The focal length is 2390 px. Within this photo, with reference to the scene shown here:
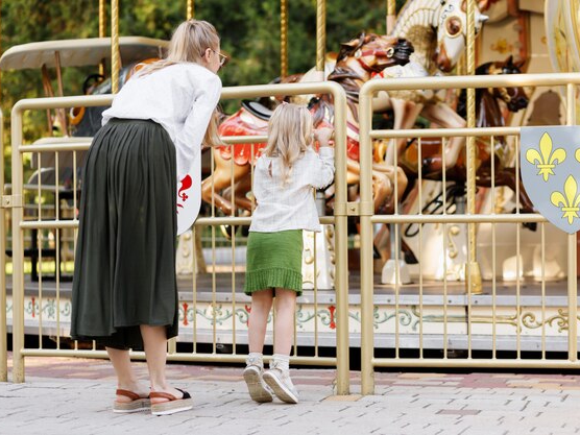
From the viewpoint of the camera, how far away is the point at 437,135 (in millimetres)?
12208

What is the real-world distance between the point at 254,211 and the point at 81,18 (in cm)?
3220

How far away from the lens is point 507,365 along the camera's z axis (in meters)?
11.7

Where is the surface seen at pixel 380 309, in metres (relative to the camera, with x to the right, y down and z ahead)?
(0.60, 0.61, 15.96)

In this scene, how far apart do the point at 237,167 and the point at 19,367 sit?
6.65 m

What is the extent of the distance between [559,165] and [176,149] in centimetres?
209

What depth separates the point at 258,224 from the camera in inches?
454

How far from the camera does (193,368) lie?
15.8 metres

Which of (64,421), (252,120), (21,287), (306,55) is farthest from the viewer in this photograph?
(306,55)

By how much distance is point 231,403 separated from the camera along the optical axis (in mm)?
11431

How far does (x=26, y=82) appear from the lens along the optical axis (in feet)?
147

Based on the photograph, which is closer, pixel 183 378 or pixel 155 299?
pixel 155 299

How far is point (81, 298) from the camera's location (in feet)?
35.0

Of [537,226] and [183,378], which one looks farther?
[537,226]

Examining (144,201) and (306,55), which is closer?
(144,201)

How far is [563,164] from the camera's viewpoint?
11730mm

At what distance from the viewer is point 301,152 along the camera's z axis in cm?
1155

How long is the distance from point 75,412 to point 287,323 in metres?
1.22

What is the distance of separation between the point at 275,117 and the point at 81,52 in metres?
14.6

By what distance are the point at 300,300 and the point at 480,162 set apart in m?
6.36

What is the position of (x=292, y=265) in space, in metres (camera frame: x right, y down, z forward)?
(0.01, 0.23, 11.47)

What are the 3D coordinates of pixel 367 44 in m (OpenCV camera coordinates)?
(0.65, -1.45, 20.03)

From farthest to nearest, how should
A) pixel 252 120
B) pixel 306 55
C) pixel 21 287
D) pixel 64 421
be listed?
1. pixel 306 55
2. pixel 252 120
3. pixel 21 287
4. pixel 64 421
